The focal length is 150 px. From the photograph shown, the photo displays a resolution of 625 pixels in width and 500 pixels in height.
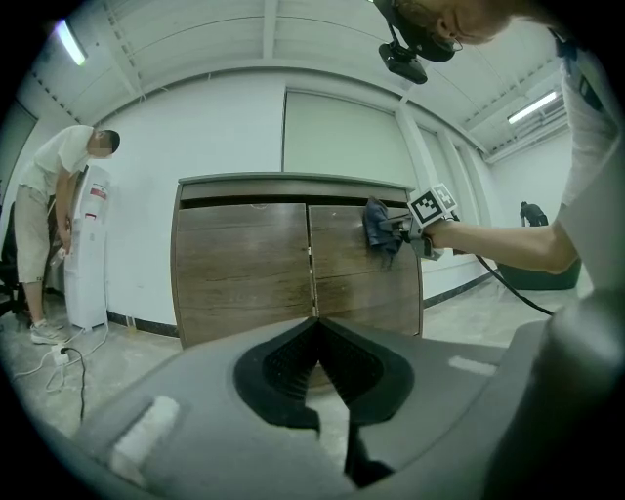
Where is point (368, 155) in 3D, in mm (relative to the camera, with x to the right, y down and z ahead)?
(564, -936, 1322)

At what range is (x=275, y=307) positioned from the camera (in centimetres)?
34.4

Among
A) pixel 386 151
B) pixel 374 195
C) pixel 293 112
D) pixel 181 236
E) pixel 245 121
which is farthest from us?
pixel 386 151

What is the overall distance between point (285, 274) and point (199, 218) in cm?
27.2

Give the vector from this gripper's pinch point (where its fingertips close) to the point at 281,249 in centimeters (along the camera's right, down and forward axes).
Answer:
(-8.8, -4.6, 25.4)

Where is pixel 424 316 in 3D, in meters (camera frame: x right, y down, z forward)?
(0.855, 0.545, 0.917)

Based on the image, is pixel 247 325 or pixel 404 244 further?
pixel 404 244

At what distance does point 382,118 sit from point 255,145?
1.69m

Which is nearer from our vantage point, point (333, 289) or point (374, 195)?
point (333, 289)

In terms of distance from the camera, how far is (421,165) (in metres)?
1.34

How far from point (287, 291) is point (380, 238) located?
290mm

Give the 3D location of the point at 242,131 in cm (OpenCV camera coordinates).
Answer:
(-55.3, -90.0, 90.6)

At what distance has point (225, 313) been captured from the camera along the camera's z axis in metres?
0.31

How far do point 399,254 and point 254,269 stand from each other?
430 millimetres

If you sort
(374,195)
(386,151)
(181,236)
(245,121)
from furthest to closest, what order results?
(386,151) → (245,121) → (374,195) → (181,236)

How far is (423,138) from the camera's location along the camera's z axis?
1.59m

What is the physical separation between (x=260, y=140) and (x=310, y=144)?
1.621 ft

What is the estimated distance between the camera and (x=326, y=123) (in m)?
1.27

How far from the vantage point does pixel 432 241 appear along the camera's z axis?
0.29 meters

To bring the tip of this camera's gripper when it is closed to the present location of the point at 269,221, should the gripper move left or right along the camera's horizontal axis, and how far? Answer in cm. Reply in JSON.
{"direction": "left", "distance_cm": 12.2}

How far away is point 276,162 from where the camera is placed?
937 mm

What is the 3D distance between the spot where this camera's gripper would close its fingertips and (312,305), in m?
0.27

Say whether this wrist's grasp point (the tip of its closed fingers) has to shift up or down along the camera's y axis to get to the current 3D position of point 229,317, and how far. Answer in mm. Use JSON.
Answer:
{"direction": "down", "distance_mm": 124}

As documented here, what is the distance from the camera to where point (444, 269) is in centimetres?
112.2

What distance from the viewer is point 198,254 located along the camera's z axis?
31.5 cm

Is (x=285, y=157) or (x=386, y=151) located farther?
(x=386, y=151)

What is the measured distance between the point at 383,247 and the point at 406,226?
0.326 ft
